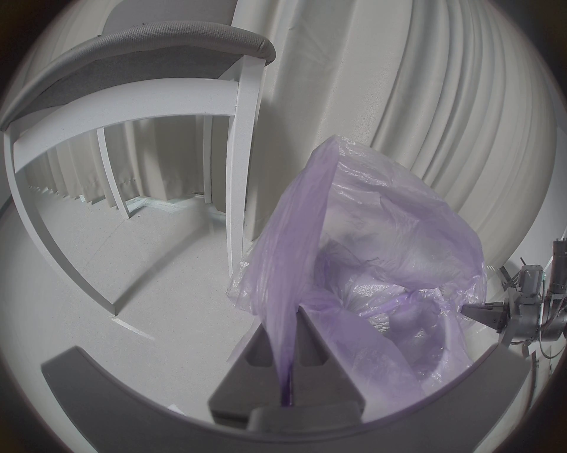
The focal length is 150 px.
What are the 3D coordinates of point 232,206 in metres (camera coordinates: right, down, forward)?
(-0.075, -0.030, 0.219)

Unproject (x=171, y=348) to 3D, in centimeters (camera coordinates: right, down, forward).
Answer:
(-23.0, 25.1, 21.5)

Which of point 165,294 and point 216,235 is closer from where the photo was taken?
point 165,294

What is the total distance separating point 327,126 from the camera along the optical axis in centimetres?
31.6

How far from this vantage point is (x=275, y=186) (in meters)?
0.429

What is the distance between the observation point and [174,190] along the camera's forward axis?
0.471m

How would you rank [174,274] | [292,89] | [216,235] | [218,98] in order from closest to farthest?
[218,98] < [292,89] < [174,274] < [216,235]

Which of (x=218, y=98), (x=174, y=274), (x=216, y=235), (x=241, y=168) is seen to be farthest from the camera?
(x=216, y=235)

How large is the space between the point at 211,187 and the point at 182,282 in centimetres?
34.0

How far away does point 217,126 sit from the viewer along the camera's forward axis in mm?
357

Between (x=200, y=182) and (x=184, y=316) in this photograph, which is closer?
(x=184, y=316)

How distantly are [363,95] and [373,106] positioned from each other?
0.101ft

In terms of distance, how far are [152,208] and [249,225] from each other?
40.5 cm

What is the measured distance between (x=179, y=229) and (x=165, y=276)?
165 millimetres

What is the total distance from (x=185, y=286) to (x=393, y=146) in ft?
2.046

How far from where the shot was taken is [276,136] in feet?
1.051

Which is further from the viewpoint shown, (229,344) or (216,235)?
(216,235)

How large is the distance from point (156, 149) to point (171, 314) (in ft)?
1.547

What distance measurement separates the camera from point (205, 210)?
0.526 m

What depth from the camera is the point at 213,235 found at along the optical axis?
1.468ft

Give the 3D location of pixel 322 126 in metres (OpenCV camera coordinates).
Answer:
(0.096, -0.244, 0.324)

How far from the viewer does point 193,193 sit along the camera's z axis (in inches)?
21.40

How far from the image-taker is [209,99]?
124mm
